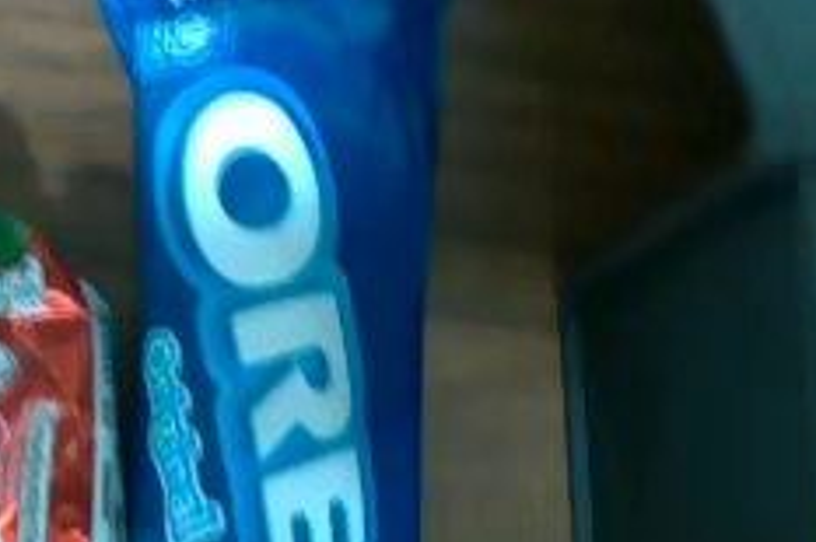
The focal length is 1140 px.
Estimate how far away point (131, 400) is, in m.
0.17
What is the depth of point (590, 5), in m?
0.21
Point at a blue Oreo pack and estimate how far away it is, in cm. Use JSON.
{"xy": [285, 36], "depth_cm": 17.2}
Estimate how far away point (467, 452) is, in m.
0.20
